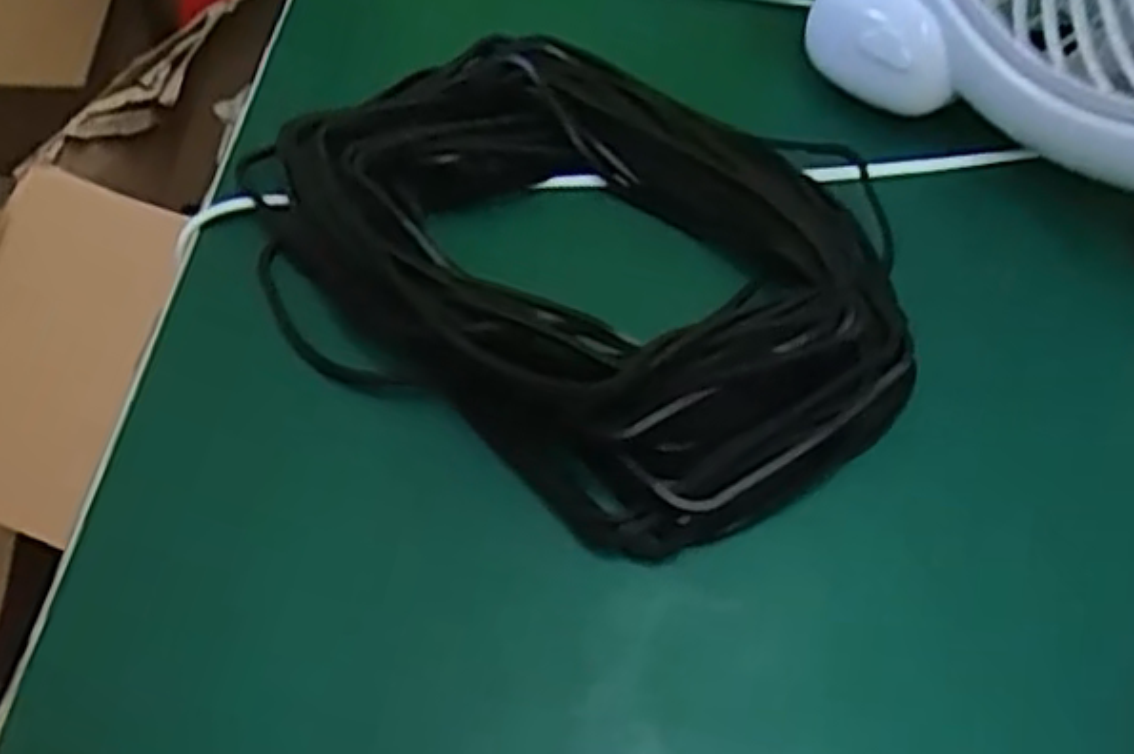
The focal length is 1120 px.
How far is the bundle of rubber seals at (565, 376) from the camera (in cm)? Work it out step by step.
Endpoints: (266, 297), (900, 301)
Physical size ≈ 20.3 cm
Size in the image = √((900 − 266)² + (301 − 297)²) = 634 px
Depth = focal length × physical size ÷ size in the image = 1120 × 20.3 ÷ 634 = 35.9 cm
